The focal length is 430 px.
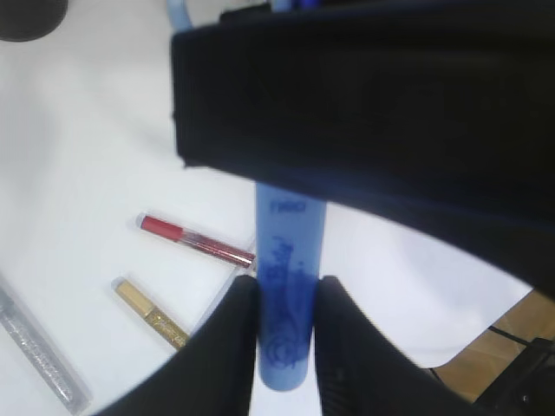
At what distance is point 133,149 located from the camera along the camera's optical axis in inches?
14.17

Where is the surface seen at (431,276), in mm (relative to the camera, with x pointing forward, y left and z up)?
(467, -167, -91)

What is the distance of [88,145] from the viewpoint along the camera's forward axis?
347 millimetres

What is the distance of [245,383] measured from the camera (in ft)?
0.307

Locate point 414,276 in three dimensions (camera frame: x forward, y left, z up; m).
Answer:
(0.459, -0.146, -0.089)

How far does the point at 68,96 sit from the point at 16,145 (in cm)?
5.3

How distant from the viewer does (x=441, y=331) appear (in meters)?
0.470

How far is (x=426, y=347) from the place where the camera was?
0.462 metres

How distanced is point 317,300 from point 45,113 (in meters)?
0.314

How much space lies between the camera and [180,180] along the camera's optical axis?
37.3cm

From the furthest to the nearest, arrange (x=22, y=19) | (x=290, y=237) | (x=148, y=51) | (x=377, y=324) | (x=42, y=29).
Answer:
(x=377, y=324) → (x=148, y=51) → (x=42, y=29) → (x=22, y=19) → (x=290, y=237)

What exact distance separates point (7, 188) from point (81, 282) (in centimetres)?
9.0

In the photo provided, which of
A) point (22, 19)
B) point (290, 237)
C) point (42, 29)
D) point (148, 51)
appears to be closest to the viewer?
point (290, 237)

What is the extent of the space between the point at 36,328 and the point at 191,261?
125 millimetres

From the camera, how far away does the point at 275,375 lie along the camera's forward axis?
0.394 feet

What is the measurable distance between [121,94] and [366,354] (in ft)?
1.100

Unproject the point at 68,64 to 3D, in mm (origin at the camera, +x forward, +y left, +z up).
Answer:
(344, 168, 103)

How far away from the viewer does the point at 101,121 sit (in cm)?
35.2

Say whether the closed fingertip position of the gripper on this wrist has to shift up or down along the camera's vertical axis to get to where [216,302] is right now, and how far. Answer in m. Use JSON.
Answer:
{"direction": "down", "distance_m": 0.065}

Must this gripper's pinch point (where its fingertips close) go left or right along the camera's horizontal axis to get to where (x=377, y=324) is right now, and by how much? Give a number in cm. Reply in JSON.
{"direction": "right", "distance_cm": 10.0}

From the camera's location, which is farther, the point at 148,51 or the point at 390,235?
the point at 390,235

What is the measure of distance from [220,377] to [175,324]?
31.0cm

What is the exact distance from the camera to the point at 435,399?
0.065m

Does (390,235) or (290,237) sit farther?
(390,235)

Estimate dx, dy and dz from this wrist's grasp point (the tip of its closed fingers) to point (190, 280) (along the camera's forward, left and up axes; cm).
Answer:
(25.3, 7.9, -4.4)

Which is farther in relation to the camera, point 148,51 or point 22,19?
point 148,51

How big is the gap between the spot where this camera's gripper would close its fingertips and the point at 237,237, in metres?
0.272
